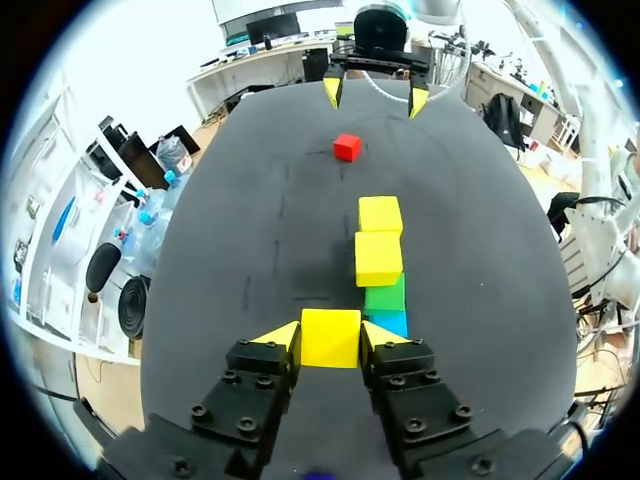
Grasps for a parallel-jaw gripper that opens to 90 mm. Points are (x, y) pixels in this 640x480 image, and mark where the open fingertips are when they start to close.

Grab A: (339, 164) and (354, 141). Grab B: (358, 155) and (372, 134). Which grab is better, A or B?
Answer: A

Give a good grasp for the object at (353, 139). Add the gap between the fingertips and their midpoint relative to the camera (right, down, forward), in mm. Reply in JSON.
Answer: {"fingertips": [[332, 148], [363, 156]], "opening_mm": 54, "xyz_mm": [28, -146, 308]}

